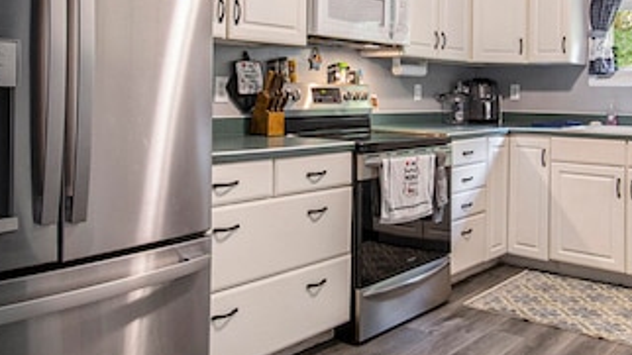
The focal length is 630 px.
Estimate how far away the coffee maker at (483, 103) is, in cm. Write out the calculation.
Edge pixels: (483, 77), (483, 123)
Actual span: about 32.9 cm
Span in the image = 123 - 77 = 46 px
Depth = focal length * actual span / span in the image = 630 * 32.9 / 46 = 450.6 cm
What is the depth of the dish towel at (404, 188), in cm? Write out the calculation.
Edge pixels: (407, 153), (407, 222)
Actual span: about 31.6 cm
Span in the image = 222 - 153 = 69 px
Depth = focal length * actual span / span in the image = 630 * 31.6 / 69 = 288.5 cm
